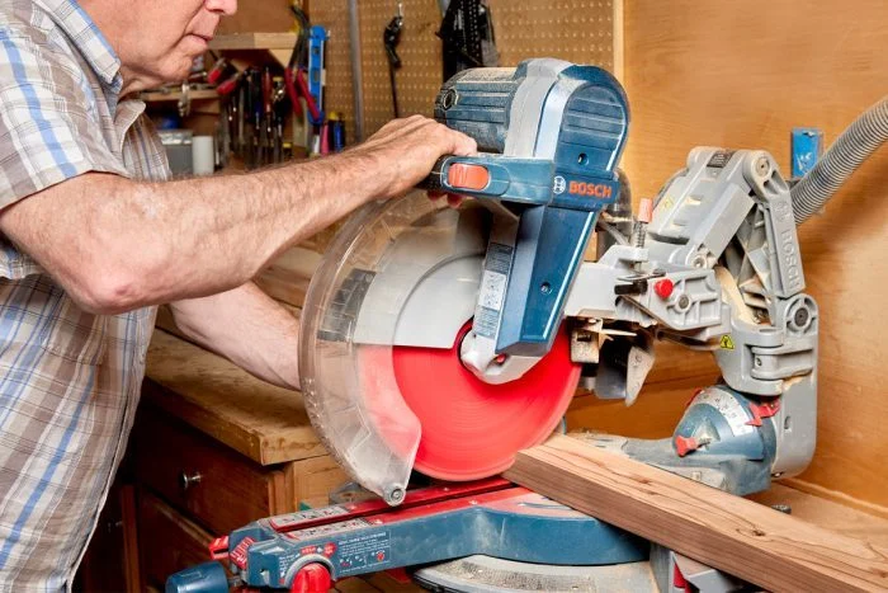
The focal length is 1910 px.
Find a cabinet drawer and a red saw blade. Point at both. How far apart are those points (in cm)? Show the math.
Cabinet drawer: pixel (201, 474), depth ≈ 287.0 cm
Red saw blade: pixel (477, 406), depth ≈ 228.1 cm
Difference in the image plane ≈ 42.7 cm
Depth difference = 287.0 - 228.1 = 58.9 cm
Total distance = sqrt(difference in the image plane^2 + depth difference^2) = sqrt(42.7^2 + 58.9^2) = 72.7 cm
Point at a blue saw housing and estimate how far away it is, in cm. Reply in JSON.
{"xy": [538, 177], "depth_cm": 209.9}
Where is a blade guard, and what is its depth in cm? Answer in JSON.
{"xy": [338, 352], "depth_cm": 220.9}
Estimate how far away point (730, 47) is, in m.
2.648
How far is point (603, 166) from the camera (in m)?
2.160
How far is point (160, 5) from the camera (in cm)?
231.5
